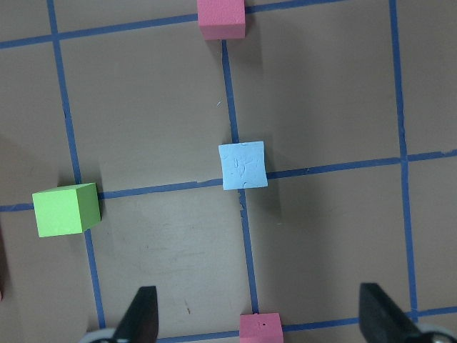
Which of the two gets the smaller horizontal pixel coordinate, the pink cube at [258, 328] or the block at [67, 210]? The block
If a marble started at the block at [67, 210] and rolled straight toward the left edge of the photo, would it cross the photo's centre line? No
